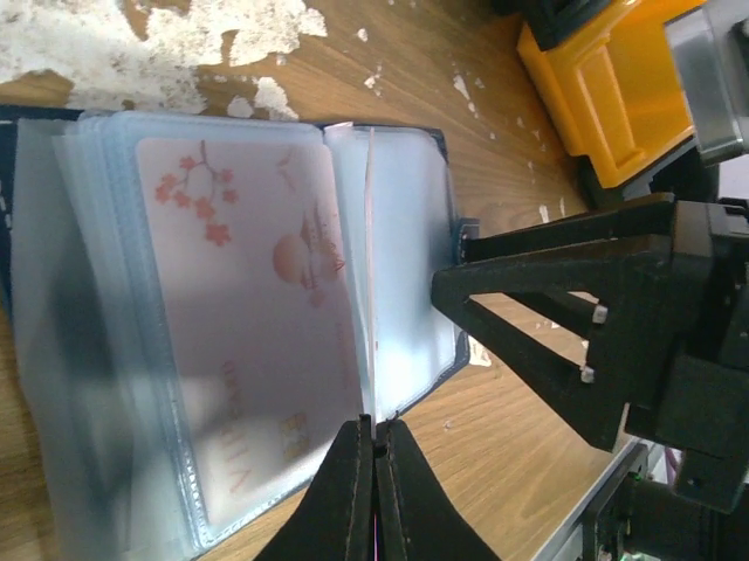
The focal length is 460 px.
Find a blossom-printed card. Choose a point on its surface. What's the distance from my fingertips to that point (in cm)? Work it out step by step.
Where the fingertips would meet: pixel (376, 449), depth ~ 9.5 cm
Blossom-printed card: pixel (246, 227), depth ~ 10.7 cm
Ahead = object depth - fingertip depth = 10.7 - 9.5 = 1.2 cm
Right of the fingertips ~ -3.0 cm
Down from the fingertips ~ -4.8 cm
Straight-line distance = sqrt(ahead**2 + right**2 + down**2) = sqrt(1.2**2 + (-3.0)**2 + (-4.8)**2) = 5.8 cm
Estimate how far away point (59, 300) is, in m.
0.09
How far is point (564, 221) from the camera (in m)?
0.18
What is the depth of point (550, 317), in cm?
19.8
